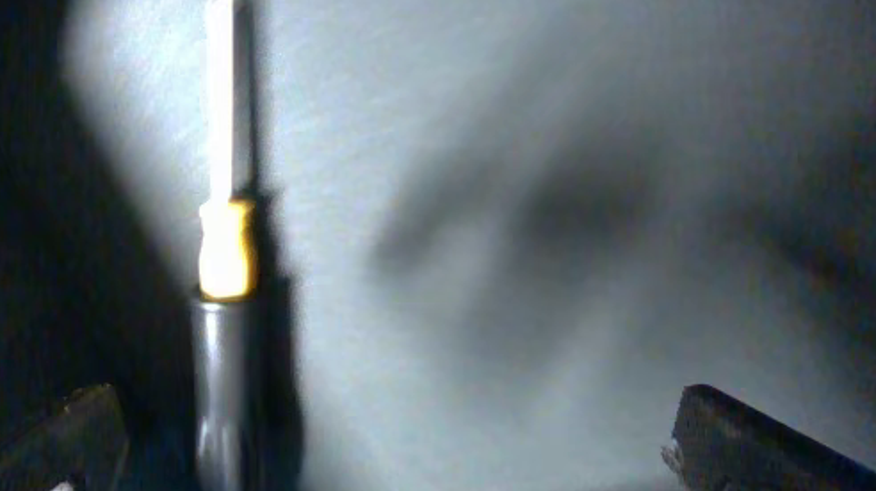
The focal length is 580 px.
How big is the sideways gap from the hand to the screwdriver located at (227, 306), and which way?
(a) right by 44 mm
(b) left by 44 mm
b
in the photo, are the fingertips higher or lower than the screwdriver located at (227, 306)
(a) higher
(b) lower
b
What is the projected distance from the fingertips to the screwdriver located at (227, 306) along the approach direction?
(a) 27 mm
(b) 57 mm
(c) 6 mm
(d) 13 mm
b
